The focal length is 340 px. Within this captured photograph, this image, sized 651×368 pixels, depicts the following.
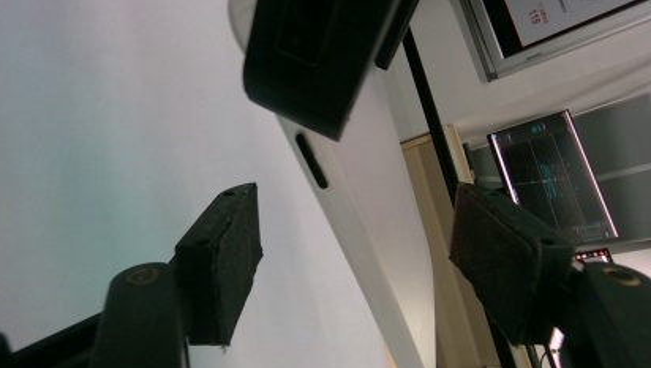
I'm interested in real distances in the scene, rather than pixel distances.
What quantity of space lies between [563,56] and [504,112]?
27.7 cm

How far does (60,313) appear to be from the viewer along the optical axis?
0.135 metres

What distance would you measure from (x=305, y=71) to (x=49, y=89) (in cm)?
15.4

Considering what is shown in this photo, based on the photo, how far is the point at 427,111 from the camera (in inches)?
43.79

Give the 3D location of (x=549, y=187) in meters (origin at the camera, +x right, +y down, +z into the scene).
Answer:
(1.041, 0.015, 1.581)

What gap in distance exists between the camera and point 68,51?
17.0 centimetres

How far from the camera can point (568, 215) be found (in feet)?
5.044

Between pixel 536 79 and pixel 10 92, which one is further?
pixel 536 79

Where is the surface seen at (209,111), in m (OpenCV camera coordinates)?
(-0.085, -0.053, 0.253)

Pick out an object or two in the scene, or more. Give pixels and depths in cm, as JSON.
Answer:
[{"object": "case", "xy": [342, 210], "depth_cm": 9.2}]

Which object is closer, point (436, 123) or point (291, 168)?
point (291, 168)

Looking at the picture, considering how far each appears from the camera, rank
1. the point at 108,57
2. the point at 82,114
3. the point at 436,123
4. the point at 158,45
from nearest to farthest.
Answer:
the point at 82,114 → the point at 108,57 → the point at 158,45 → the point at 436,123

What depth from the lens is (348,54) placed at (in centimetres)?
6.1

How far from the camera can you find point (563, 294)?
70 mm

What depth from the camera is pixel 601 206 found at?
150.3 centimetres

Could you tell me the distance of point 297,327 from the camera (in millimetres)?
269

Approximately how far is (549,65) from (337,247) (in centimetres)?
127.2

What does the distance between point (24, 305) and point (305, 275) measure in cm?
20.4
